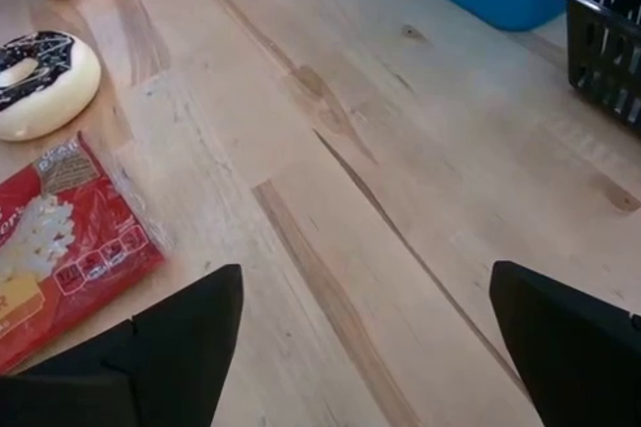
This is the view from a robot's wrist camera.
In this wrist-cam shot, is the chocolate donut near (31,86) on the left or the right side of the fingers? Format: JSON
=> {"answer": "left"}
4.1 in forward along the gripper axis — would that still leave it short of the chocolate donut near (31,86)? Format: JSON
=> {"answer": true}
